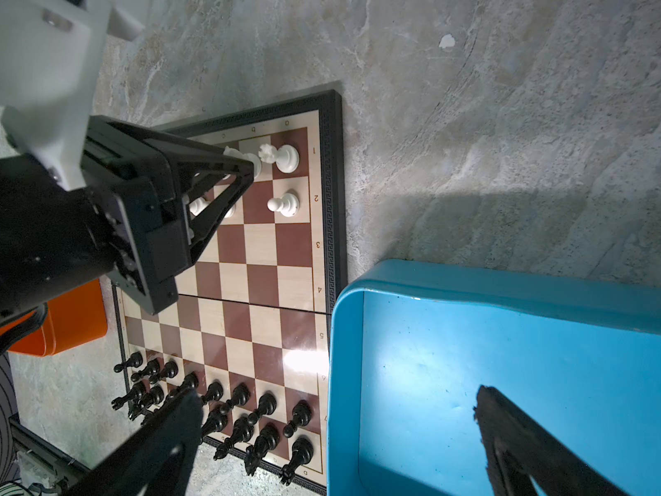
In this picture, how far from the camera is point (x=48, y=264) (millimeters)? Roughly 110 millimeters from the viewpoint.
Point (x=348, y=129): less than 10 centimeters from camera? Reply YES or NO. NO
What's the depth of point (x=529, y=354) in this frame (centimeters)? The depth is 16.2 centimeters.
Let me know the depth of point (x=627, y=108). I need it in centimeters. Somewhere near 13.2 centimeters.
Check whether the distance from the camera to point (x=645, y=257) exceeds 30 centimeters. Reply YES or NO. NO
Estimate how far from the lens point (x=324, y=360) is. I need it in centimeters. Looks like 21.0 centimeters.
